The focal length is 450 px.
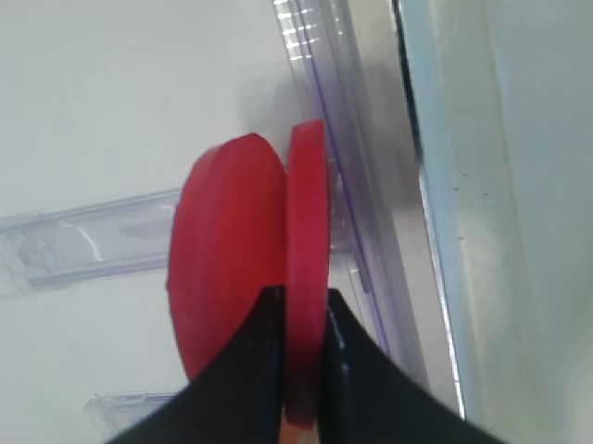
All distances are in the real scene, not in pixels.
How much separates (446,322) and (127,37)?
0.539 feet

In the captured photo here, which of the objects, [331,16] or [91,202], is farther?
[91,202]

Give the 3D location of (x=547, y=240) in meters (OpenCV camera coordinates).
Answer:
(0.089, 0.014, 0.163)

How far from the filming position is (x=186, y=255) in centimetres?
10.2

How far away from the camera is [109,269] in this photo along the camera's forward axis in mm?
213

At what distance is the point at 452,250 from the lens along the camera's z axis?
0.17 meters

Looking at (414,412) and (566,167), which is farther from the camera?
(566,167)

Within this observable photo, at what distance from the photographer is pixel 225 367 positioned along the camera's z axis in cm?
7.9

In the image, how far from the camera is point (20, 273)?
0.23m

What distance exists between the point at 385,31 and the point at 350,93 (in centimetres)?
2.2

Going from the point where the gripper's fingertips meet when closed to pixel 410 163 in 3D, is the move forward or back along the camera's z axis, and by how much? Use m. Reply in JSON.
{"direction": "forward", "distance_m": 0.039}

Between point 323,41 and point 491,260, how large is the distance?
0.10m

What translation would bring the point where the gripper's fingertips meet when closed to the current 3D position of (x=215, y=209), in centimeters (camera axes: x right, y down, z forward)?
(-2.1, -2.6, -1.3)

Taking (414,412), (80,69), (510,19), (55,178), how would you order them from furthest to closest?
(55,178)
(80,69)
(510,19)
(414,412)

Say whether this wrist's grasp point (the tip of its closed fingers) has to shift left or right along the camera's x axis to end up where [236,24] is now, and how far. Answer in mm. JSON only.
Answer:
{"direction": "left", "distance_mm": 21}

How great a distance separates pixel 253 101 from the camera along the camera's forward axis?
0.16m

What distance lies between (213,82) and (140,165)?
49 millimetres

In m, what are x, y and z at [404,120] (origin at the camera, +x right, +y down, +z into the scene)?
(0.036, -0.027, 0.153)

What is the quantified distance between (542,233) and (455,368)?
7.5 cm

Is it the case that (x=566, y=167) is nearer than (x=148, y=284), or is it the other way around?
(x=566, y=167)

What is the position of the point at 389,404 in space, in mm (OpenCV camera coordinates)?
(14, 30, 68)

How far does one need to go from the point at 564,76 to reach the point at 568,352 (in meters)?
0.11

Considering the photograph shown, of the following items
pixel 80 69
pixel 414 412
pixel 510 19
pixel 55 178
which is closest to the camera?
pixel 414 412

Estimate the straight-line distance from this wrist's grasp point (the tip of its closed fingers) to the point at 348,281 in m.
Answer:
0.07

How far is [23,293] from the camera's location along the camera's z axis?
0.23 metres

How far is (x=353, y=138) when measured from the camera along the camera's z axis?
0.16 m

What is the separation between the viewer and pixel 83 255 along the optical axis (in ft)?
0.70
